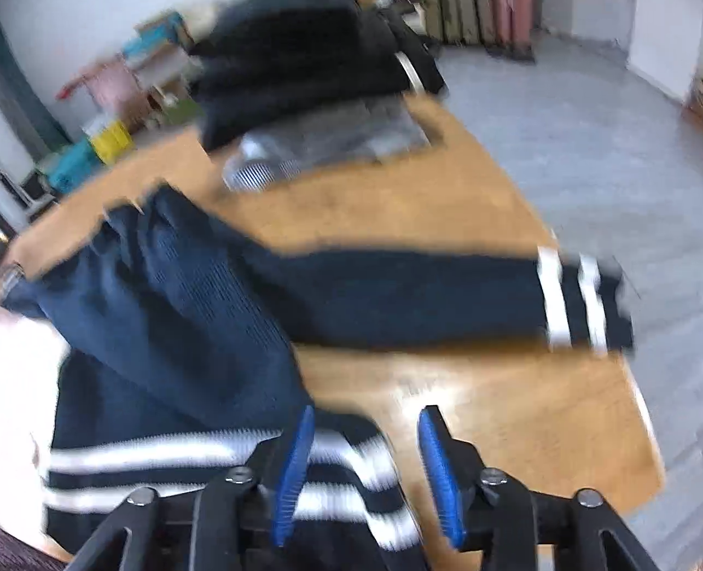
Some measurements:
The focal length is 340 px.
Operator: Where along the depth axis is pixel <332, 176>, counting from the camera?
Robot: 35.0 cm.
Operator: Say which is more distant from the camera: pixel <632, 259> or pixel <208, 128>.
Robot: Pixel <632, 259>.
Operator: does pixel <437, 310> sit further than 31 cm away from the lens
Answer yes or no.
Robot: No.
